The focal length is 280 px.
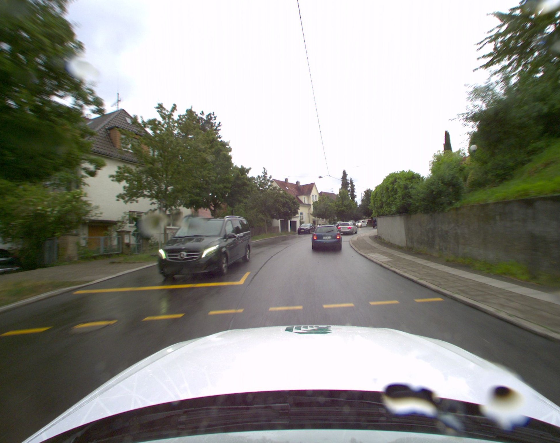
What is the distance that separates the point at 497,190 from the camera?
7.69m

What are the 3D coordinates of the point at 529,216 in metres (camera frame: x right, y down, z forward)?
(5.91, -0.12, 6.11)

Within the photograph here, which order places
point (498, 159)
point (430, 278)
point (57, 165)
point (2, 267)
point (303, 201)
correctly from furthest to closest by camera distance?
point (303, 201) > point (2, 267) > point (498, 159) > point (57, 165) > point (430, 278)

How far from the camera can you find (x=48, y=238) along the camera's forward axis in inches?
607

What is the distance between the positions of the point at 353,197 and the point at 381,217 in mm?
47995

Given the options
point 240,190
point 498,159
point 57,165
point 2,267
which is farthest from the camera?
point 240,190

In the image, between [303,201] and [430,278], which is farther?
[303,201]

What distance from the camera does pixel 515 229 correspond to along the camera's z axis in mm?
6524

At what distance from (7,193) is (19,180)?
28.1 feet

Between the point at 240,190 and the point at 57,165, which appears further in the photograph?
the point at 240,190

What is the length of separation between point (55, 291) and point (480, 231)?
1158 centimetres

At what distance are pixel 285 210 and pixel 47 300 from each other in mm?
30971

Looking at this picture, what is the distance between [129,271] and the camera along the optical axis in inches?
421

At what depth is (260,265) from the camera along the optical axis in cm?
1050

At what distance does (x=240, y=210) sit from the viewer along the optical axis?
1378 inches

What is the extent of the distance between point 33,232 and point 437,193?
1843 centimetres

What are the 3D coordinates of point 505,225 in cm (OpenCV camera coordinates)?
(594, 11, 685)

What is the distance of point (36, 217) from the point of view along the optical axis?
47.2ft

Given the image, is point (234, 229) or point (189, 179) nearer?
point (234, 229)

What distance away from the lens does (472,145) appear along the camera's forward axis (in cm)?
1130

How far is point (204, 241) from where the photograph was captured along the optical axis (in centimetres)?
860

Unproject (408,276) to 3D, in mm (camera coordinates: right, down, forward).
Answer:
(3517, 1480, 7340)

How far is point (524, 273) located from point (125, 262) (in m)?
14.5
